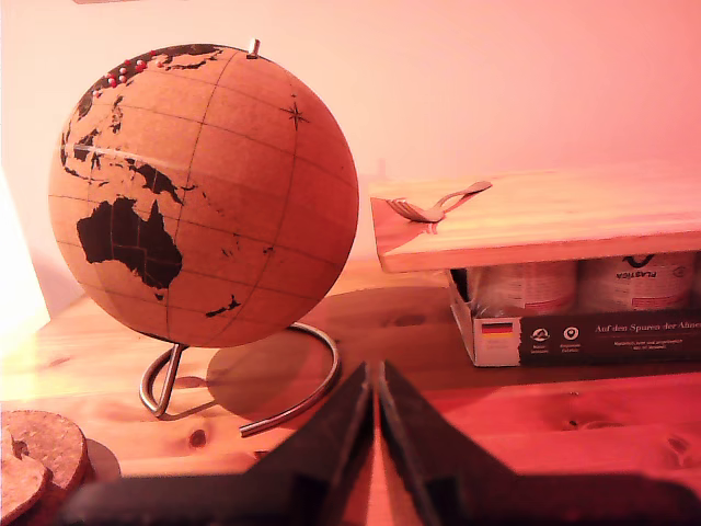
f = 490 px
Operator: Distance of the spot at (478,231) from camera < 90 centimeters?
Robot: yes
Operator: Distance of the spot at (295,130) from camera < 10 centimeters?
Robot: no
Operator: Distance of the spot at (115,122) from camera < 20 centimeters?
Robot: no
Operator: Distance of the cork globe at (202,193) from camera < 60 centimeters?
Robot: yes
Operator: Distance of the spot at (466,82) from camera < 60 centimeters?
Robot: no
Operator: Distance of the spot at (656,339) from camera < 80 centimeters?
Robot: yes
